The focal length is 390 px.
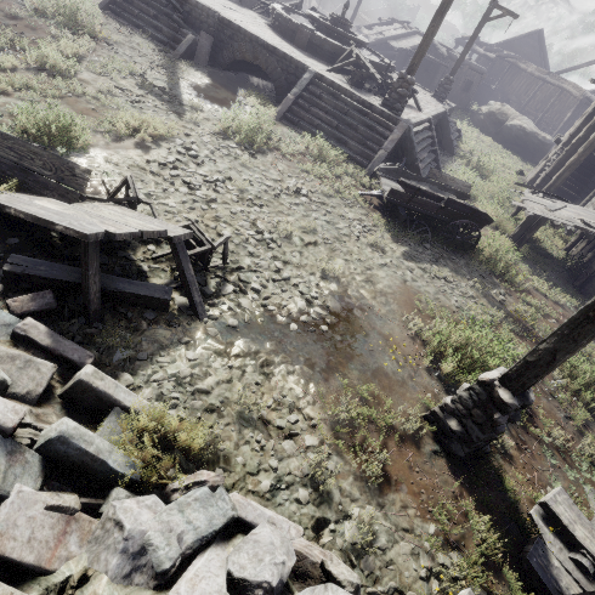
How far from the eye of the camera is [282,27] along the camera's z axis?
52.4 feet

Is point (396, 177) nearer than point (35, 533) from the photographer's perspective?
No

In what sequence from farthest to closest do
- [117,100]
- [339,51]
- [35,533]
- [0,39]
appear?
[339,51], [0,39], [117,100], [35,533]

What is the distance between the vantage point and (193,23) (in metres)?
14.3

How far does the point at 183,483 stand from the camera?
12.0 ft

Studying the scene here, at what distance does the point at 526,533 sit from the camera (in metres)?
4.94

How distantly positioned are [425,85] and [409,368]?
1265 inches

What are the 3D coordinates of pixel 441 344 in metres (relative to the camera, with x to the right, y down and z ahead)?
(2.51, 0.81, 6.70)

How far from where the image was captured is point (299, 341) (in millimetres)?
5871

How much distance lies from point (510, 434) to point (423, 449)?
75.4 inches

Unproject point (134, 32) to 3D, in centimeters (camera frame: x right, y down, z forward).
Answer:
(-580, -946, 1375)

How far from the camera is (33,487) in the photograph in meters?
3.07

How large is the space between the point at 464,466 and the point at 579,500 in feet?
6.62

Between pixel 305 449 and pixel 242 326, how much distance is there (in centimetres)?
196

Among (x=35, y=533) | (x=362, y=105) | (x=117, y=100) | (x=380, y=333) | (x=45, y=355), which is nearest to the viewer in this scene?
(x=35, y=533)

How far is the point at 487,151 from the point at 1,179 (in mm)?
25460

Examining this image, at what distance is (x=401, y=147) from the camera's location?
12.9 meters

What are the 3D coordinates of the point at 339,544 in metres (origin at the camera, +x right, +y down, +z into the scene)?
(0.43, 2.51, 4.00)

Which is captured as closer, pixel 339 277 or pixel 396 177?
pixel 339 277

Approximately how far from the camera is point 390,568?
4.03 metres

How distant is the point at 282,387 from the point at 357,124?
10513 millimetres

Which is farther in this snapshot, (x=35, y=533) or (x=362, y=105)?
(x=362, y=105)

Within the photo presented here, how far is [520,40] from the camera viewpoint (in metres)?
40.8
